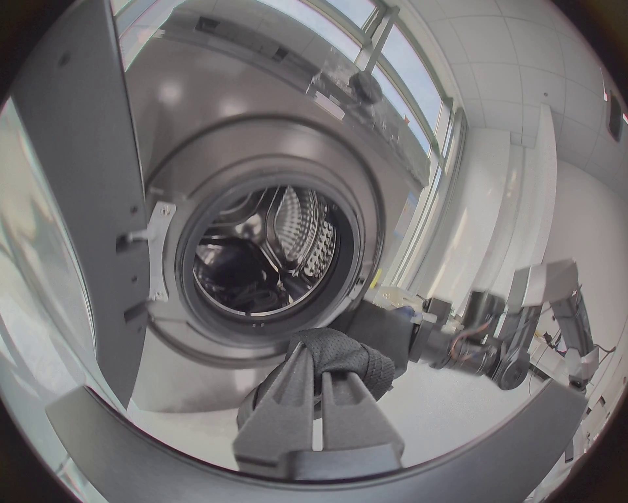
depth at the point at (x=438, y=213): 1835mm
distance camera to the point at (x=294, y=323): 356mm
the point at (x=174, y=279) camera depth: 177mm
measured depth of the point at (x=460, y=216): 1757mm
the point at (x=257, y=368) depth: 312mm
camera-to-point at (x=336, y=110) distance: 191mm
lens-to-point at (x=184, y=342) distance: 217mm
